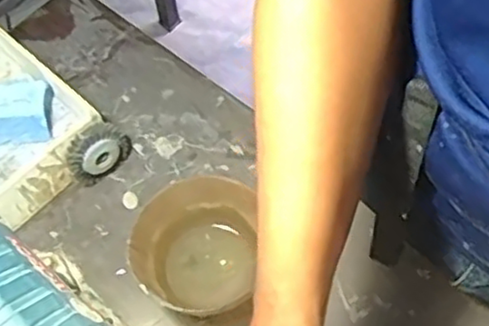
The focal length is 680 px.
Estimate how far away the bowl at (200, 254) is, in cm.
60.6
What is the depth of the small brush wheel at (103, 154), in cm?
67.0
